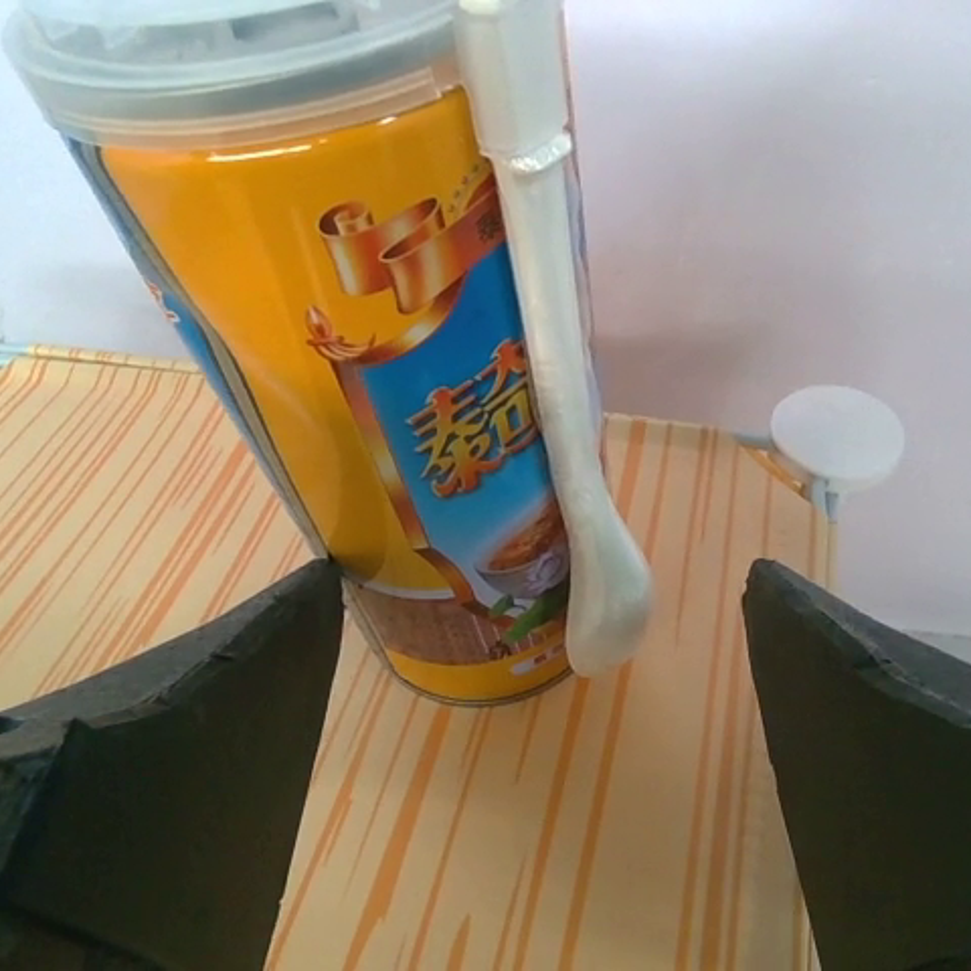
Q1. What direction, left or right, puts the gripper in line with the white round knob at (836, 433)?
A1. right

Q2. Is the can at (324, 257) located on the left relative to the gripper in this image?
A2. yes

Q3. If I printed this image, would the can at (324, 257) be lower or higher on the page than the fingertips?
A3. higher

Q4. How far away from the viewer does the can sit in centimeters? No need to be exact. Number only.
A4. 9

